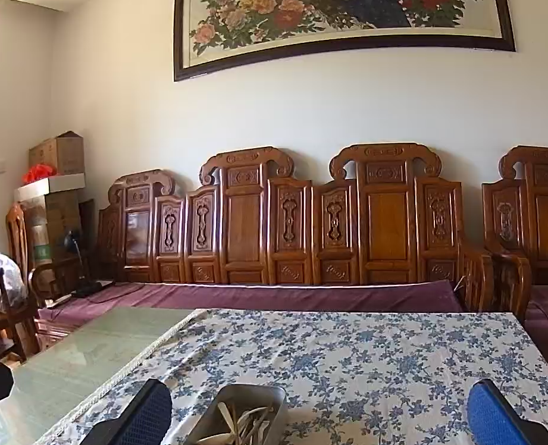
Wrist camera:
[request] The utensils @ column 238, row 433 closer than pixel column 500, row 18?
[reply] yes
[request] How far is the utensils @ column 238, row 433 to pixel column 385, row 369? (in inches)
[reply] 13.7in
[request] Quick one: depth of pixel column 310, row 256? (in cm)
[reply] 171.8cm
